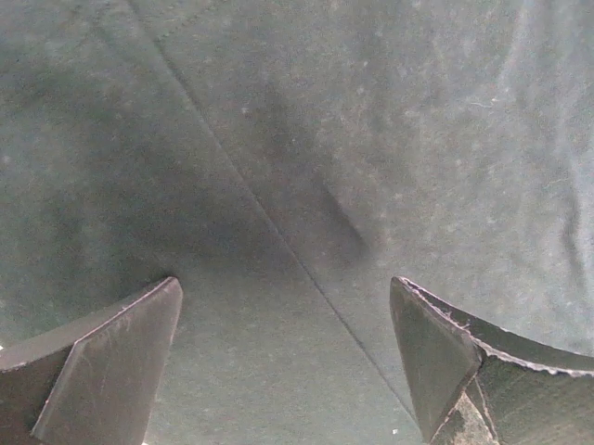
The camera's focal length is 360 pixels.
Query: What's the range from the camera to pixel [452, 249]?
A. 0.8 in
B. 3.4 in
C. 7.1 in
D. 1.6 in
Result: C
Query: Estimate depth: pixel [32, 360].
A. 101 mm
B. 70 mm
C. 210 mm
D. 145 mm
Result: B
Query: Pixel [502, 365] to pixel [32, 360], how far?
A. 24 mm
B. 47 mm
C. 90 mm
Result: C
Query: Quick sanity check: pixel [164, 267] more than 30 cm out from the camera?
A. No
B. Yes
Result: A
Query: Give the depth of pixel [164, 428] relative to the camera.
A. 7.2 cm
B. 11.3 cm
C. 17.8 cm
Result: C
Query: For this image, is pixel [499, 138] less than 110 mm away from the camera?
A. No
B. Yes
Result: A
